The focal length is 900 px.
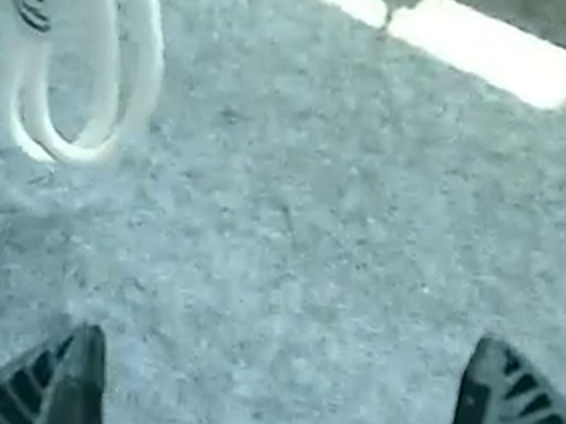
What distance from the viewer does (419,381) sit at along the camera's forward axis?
256 millimetres

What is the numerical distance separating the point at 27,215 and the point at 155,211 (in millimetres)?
38

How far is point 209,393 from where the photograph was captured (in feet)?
0.766

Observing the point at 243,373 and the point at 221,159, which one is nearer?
the point at 243,373

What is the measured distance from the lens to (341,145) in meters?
0.304

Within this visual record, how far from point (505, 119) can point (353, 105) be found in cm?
5.9

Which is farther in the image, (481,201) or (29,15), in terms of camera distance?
(481,201)

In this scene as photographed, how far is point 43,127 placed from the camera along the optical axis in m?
0.233

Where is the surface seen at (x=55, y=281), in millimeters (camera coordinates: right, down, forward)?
(-61, 19, 238)

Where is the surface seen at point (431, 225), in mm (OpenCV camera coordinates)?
(46, 4, 294)

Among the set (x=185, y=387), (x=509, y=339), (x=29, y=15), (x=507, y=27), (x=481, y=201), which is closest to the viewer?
(x=29, y=15)

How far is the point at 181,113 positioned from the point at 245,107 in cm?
2.3

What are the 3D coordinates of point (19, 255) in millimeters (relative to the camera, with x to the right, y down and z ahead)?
(-72, 12, 239)

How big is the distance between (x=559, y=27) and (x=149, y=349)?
0.238 metres

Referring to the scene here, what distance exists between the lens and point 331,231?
279 millimetres

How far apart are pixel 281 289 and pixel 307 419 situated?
1.55 inches

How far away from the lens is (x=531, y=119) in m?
0.342

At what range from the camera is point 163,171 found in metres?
0.274

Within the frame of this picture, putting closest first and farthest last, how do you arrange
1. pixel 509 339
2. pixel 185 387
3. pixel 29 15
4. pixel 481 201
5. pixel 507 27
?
pixel 29 15 → pixel 185 387 → pixel 509 339 → pixel 481 201 → pixel 507 27

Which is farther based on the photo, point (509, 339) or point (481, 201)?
point (481, 201)

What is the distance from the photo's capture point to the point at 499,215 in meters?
0.306

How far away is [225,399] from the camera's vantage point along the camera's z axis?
0.767 feet

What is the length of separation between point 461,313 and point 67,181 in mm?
123
